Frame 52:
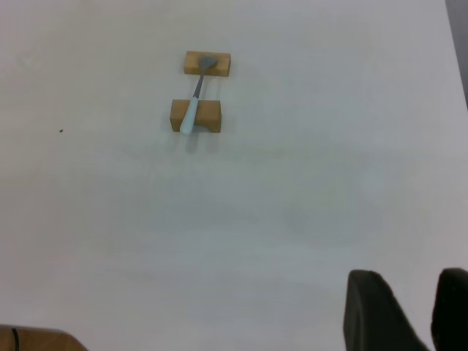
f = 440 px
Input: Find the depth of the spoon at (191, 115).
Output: It's about 0.540 metres away.
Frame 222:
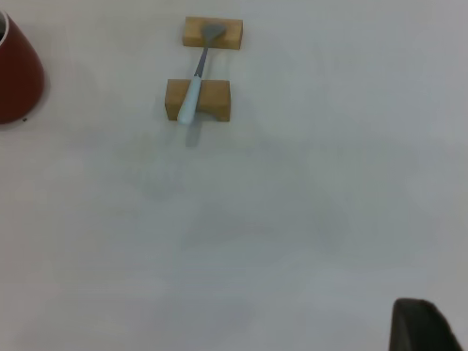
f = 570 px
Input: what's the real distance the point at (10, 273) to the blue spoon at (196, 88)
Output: 0.234 metres or so.
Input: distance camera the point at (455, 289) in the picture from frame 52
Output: Roughly 0.117 metres.
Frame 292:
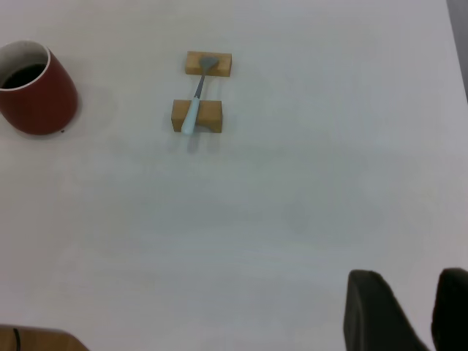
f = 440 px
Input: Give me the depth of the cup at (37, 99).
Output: Looks like 0.517 metres.
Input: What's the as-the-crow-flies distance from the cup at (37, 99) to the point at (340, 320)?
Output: It's about 0.411 metres.
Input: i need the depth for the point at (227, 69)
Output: Somewhere near 0.603 metres.
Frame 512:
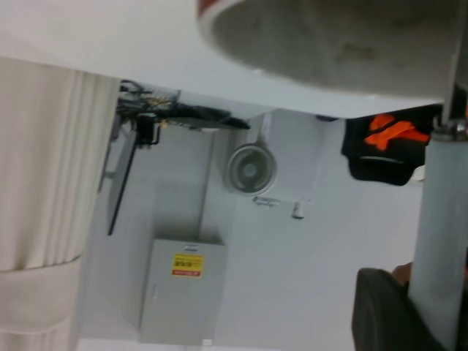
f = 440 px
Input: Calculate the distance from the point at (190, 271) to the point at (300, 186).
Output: Roughly 0.949 metres.
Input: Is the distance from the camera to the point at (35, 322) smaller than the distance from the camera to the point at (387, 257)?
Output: Yes
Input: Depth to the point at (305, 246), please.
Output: I'd estimate 3.188 metres.
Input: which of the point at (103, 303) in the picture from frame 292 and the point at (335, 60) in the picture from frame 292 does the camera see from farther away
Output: The more distant is the point at (335, 60) in the picture from frame 292.
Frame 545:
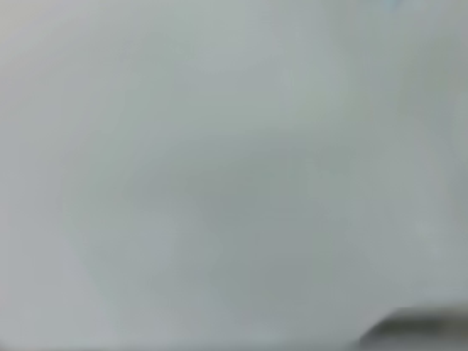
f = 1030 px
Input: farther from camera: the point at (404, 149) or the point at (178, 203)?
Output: The point at (178, 203) sits farther back.
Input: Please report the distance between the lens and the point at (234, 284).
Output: It's 0.666 metres away.
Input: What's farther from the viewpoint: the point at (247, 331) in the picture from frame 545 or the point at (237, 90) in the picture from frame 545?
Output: The point at (247, 331) in the picture from frame 545 is deeper.
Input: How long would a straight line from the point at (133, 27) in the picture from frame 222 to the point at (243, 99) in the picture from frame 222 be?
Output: Roughly 0.154 metres.
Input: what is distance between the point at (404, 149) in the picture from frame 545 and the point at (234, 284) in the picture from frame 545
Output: About 0.182 metres apart.
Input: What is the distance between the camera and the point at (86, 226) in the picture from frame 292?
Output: About 0.504 metres.
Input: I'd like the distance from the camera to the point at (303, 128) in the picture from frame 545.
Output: About 0.560 metres from the camera.
